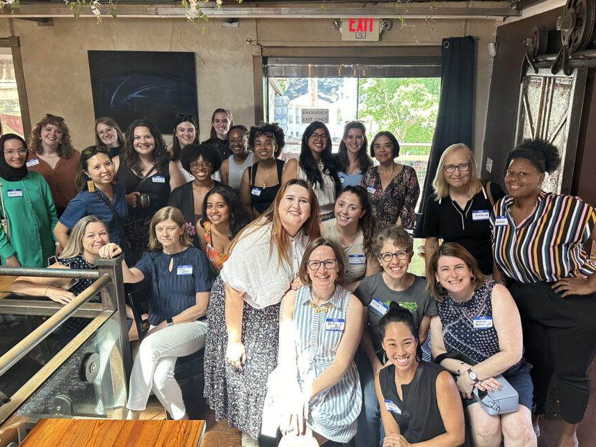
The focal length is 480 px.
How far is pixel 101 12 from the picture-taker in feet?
16.0

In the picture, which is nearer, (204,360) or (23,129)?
(204,360)

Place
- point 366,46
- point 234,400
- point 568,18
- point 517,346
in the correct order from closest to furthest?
1. point 517,346
2. point 234,400
3. point 568,18
4. point 366,46

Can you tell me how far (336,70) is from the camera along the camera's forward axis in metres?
5.63

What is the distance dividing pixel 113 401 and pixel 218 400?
1.77ft

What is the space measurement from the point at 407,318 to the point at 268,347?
0.78 meters

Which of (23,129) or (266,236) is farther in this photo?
(23,129)

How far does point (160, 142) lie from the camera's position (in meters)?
3.65

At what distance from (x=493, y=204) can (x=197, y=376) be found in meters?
2.00

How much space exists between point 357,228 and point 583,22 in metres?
2.05

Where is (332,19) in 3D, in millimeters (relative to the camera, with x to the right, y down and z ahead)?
(390, -2281, 5362)

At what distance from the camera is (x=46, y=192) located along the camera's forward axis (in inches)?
135

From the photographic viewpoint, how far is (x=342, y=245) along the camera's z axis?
2.70 meters

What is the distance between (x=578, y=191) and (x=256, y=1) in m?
3.56

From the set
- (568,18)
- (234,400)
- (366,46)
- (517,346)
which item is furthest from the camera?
(366,46)

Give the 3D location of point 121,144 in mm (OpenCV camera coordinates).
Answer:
(-1496, -668, 4128)

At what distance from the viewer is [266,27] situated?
5.53 m

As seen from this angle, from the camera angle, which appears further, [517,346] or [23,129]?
[23,129]

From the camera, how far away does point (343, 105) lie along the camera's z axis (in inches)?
230

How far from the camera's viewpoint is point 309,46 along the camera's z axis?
553 centimetres

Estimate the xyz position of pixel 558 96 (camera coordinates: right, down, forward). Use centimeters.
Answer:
(196, -95, 357)

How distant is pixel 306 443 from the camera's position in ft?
7.24

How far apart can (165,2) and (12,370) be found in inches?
131
